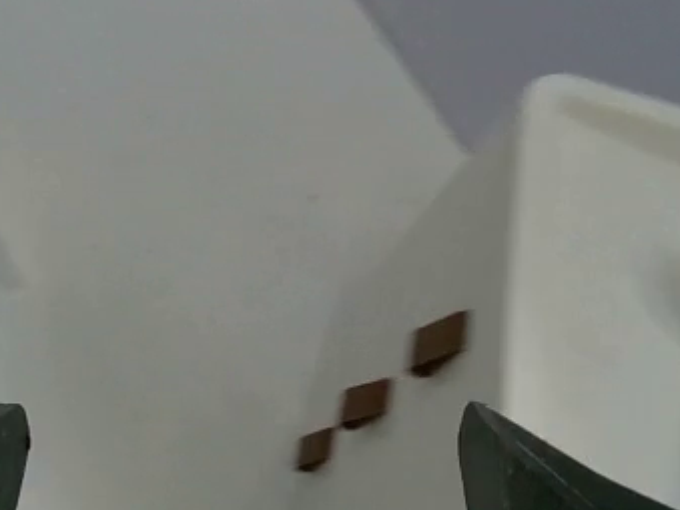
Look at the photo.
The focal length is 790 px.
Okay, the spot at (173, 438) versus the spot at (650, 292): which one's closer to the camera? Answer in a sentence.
Between the spot at (173, 438) and the spot at (650, 292), the lens is nearest to the spot at (650, 292).
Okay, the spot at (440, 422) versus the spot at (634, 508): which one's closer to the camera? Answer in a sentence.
Between the spot at (440, 422) and the spot at (634, 508), the lens is nearest to the spot at (634, 508).
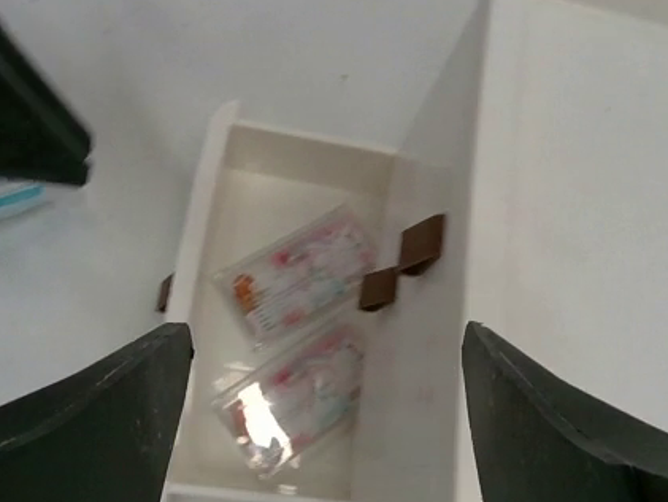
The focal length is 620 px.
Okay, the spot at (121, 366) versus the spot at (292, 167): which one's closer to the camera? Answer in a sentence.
Between the spot at (121, 366) and the spot at (292, 167), the lens is nearest to the spot at (121, 366).
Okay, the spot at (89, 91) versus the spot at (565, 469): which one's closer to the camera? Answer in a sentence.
Between the spot at (89, 91) and the spot at (565, 469), the lens is nearest to the spot at (565, 469).
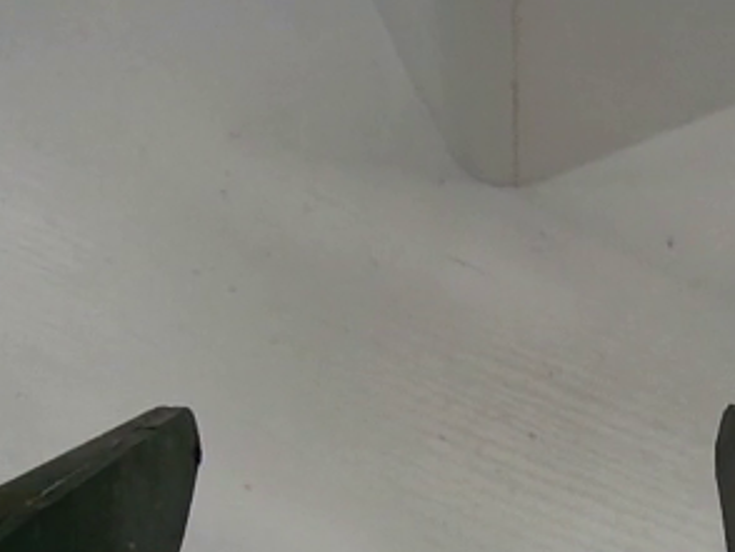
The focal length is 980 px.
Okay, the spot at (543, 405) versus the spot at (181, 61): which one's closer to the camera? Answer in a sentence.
Between the spot at (543, 405) and the spot at (181, 61), the lens is nearest to the spot at (543, 405).
